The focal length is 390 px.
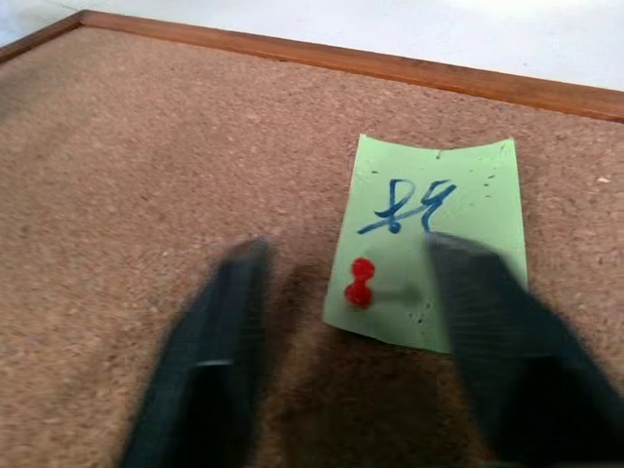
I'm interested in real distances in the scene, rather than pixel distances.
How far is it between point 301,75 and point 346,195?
8.7 cm

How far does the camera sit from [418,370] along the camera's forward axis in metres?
0.087

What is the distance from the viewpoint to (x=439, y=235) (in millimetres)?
108

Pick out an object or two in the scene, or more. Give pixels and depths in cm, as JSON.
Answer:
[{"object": "green note", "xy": [405, 258], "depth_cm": 10.6}]

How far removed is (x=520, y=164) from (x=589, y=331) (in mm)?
61

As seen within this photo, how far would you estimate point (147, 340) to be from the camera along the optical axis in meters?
0.099

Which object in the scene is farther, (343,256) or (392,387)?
(343,256)

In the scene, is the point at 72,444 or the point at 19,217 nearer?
the point at 72,444

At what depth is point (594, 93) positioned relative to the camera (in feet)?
0.482

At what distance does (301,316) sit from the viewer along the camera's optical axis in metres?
0.100

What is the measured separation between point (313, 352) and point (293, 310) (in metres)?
0.013

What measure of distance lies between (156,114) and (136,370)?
0.122 metres

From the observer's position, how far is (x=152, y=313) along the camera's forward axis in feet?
0.342

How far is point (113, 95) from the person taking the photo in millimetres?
192

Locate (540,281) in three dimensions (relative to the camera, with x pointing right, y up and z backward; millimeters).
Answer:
(60, -12, -98)

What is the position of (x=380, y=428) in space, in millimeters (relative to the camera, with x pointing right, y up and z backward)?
(15, -41, -80)

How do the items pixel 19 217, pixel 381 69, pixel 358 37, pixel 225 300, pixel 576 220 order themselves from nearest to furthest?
pixel 225 300, pixel 576 220, pixel 19 217, pixel 381 69, pixel 358 37

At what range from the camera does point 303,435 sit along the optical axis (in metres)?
0.081
